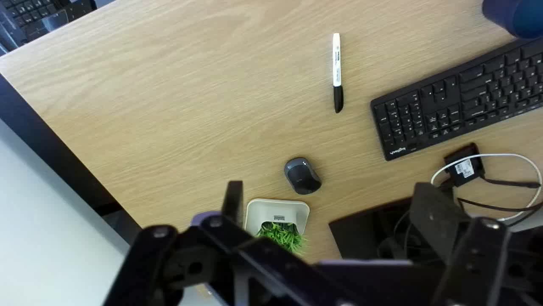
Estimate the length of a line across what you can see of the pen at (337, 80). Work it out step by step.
Actual span ≈ 13.8 cm
Edge pixels: (334, 33), (339, 111)
Apparent span = √((339 - 334)² + (111 - 33)²) = 78 px
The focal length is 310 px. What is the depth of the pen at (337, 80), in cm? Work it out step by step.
Depth = focal length × actual span / apparent span = 310 × 13.8 / 78 = 54.8 cm
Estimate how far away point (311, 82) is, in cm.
54.9
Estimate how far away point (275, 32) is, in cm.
49.8
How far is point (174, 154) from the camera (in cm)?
63.1
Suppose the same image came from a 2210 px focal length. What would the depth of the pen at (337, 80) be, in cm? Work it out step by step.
Depth = focal length × actual span / apparent span = 2210 × 13.8 / 78 = 391.0 cm
